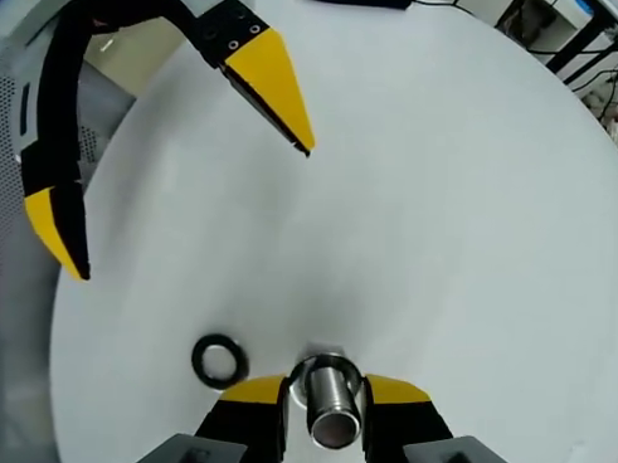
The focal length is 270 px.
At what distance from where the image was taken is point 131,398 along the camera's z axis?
0.128 metres

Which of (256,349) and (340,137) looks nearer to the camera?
(256,349)

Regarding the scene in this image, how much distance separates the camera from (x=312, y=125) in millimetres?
162

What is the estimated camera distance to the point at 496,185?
0.157 m

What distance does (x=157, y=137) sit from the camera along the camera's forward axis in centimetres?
16.2

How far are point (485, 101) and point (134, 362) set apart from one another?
33.3cm

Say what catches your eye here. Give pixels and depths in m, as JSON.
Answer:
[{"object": "big upright bolt", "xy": [332, 418], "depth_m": 0.071}]

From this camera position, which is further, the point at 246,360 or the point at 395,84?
the point at 395,84

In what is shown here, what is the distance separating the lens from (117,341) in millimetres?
136

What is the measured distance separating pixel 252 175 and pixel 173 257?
6.9cm

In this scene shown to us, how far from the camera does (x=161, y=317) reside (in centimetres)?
14.0

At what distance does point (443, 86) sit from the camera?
0.565 feet

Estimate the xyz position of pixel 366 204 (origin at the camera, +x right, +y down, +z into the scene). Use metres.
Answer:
(0.033, -0.016, 0.153)

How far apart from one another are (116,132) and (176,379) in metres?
0.191

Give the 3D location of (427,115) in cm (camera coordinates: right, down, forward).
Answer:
(8.3, -8.6, 16.6)

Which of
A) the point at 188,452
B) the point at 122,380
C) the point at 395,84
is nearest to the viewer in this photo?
the point at 188,452

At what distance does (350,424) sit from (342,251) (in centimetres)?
9.3

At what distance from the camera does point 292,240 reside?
0.487ft
